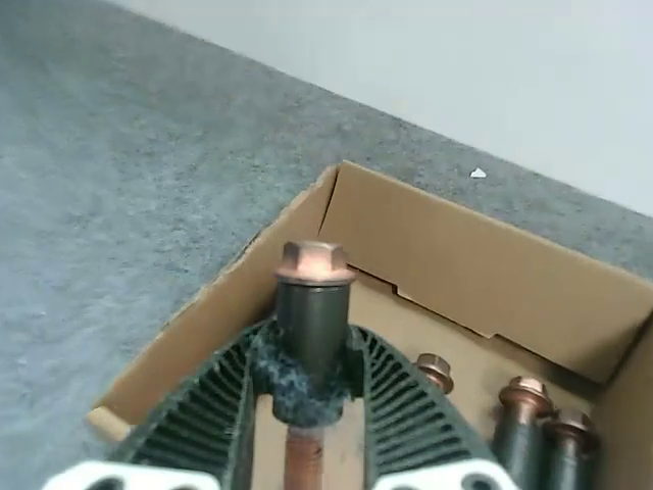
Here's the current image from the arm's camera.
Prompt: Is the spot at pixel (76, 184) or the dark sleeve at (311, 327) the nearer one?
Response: dark sleeve at (311, 327)

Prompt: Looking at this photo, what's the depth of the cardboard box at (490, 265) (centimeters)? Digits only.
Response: 20.4

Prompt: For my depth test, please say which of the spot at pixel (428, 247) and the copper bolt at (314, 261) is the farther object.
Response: spot at pixel (428, 247)

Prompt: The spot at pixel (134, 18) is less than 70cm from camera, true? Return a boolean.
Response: true

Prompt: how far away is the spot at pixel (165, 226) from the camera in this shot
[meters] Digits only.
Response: 0.258

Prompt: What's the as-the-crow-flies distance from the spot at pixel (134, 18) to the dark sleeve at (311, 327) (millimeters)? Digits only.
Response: 475

